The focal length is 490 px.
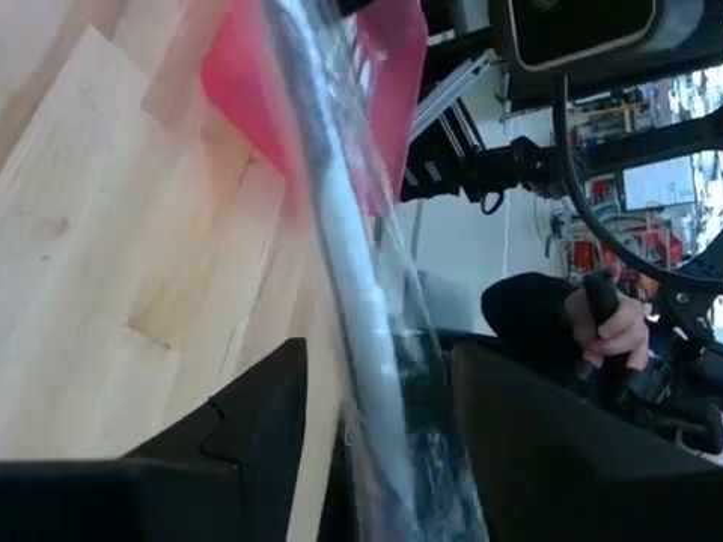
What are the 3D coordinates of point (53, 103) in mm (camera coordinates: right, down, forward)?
(-155, -84, 236)

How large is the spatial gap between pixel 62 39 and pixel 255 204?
15.8 cm

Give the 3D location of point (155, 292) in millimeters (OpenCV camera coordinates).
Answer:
(-121, 13, 281)

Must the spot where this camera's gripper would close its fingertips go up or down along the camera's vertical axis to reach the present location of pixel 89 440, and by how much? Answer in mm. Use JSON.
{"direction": "down", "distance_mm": 66}

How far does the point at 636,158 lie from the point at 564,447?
0.726 meters

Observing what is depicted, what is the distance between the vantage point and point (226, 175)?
33.9 centimetres

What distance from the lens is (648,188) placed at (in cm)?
397.6

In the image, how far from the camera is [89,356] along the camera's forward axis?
0.242m

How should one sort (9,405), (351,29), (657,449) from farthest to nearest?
(351,29), (9,405), (657,449)

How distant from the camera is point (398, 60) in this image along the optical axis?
51.9 centimetres

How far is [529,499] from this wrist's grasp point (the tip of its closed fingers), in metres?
0.043

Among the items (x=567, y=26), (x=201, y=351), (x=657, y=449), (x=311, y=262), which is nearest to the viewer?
(x=657, y=449)

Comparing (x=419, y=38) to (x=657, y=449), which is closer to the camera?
(x=657, y=449)

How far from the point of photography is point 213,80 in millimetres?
321

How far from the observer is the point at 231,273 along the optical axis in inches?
13.23

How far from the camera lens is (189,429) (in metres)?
0.065

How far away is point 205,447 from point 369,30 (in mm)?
540

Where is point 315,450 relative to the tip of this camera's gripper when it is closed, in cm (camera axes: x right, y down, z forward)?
(-4.3, 13.0, 29.4)

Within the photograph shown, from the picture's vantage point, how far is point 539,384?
84mm

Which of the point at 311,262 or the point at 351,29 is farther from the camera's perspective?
the point at 351,29

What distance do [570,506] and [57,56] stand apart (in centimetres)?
29.0

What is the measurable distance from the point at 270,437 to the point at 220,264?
272mm

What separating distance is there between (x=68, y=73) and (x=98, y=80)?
0.017 metres

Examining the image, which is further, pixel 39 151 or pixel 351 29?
pixel 351 29

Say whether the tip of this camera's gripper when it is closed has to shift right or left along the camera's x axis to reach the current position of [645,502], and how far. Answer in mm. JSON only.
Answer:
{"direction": "right", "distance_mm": 25}

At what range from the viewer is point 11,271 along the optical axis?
0.701 feet

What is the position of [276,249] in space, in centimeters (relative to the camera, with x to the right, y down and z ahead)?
(-6.7, -1.7, 38.1)
